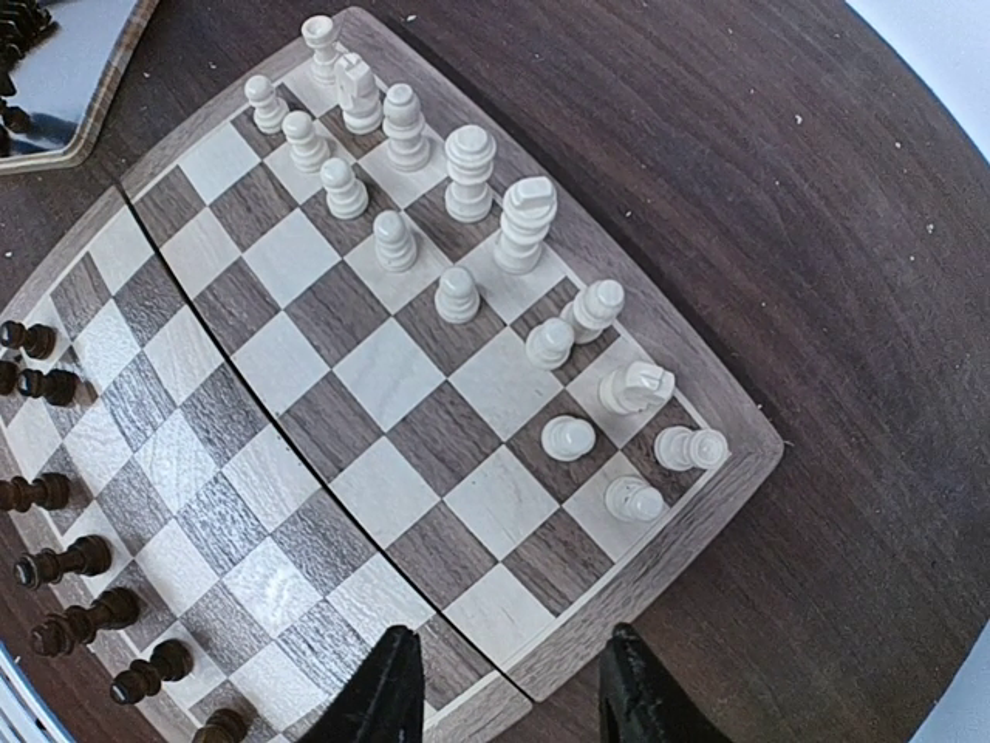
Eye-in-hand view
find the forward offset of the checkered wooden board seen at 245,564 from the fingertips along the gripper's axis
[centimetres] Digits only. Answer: 6.4
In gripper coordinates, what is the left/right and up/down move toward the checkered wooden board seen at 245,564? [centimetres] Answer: 9.8 left and 4.9 down
